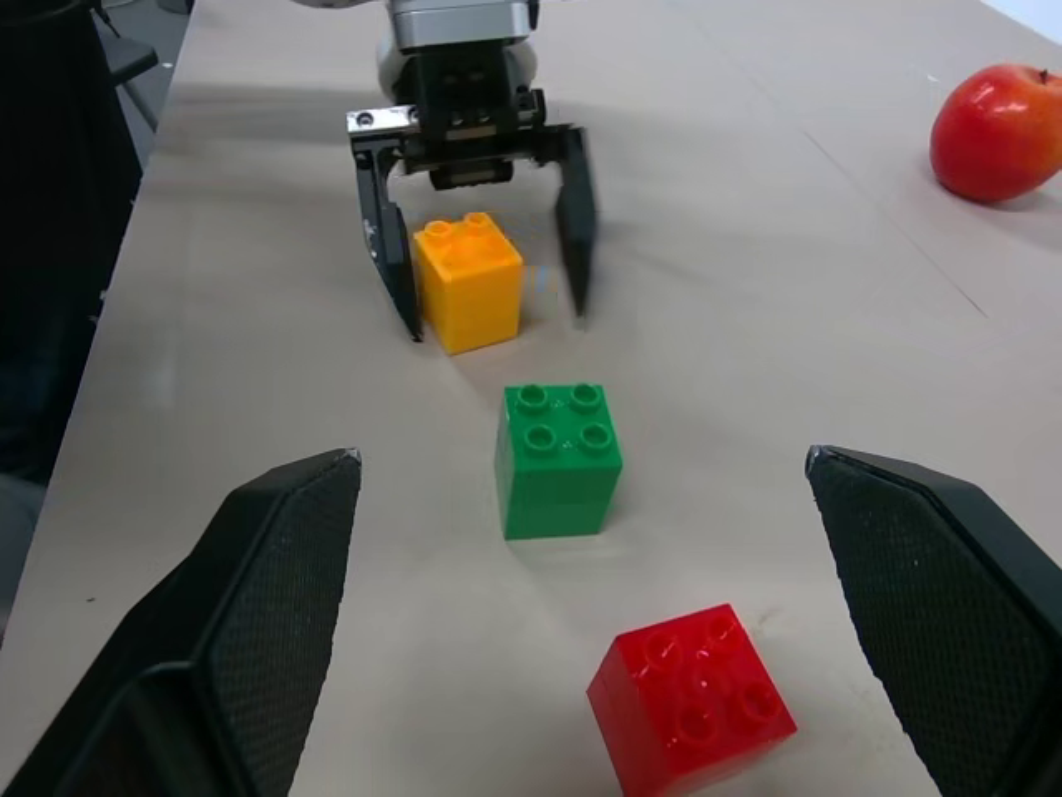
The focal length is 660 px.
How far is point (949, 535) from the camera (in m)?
0.071
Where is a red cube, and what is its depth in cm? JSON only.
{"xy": [689, 699], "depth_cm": 13.6}
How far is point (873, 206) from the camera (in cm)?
37.0
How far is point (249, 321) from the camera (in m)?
0.248
